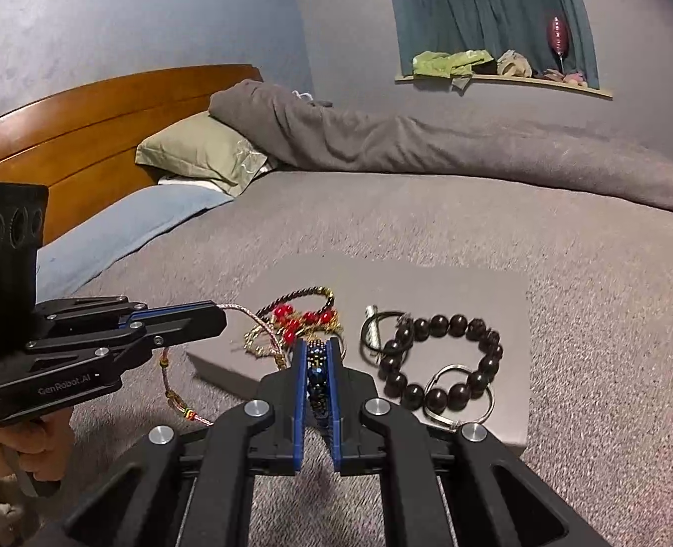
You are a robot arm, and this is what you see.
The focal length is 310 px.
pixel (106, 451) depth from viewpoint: 17.6 centimeters
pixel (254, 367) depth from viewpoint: 22.5 centimeters
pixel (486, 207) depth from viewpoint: 51.9 centimeters
